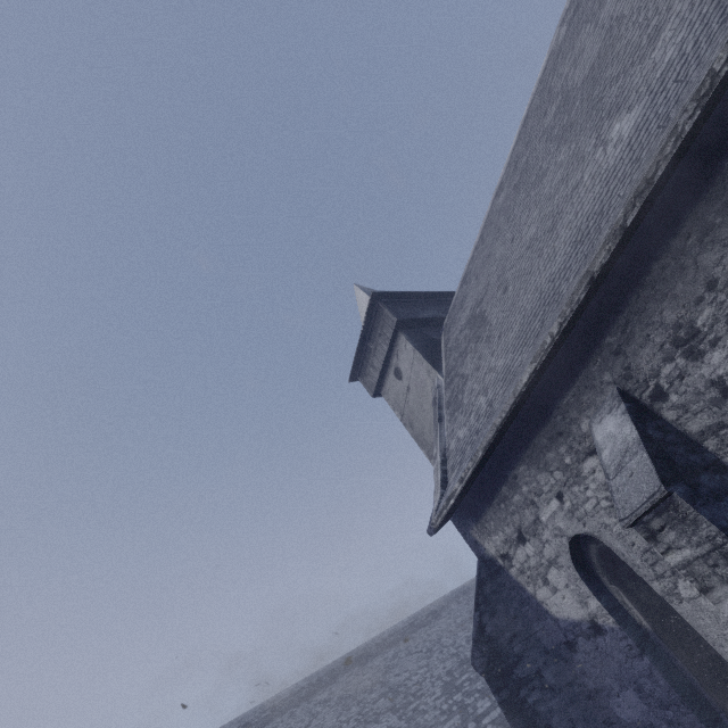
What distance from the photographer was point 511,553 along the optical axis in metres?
6.87

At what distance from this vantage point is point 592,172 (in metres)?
5.51

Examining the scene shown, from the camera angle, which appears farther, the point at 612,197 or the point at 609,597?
the point at 609,597

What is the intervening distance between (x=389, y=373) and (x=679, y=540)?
11.1 metres

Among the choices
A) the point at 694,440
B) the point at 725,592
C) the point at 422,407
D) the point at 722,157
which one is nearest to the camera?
the point at 725,592

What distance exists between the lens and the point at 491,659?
21.2ft

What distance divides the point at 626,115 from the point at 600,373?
140 inches

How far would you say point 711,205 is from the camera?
3871mm

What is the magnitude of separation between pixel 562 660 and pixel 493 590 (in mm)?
1371

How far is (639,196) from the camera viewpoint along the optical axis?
396 cm

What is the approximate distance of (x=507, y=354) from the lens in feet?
22.8

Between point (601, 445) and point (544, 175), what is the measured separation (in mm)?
5622

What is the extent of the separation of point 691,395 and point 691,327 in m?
0.79

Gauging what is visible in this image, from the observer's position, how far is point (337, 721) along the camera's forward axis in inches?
677

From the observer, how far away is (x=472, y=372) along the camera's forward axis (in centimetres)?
880

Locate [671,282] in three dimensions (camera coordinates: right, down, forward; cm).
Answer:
(359, -95, 425)

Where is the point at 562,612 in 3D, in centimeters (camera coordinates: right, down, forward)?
(331, 415, 607)

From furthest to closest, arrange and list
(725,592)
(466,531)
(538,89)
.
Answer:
(538,89) → (466,531) → (725,592)

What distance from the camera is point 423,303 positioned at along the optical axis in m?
15.0

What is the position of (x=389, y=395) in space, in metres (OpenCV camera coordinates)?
(1.02, 1.25, 14.57)

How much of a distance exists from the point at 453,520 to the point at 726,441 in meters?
5.36

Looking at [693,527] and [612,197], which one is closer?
[693,527]

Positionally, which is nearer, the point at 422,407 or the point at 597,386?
the point at 597,386
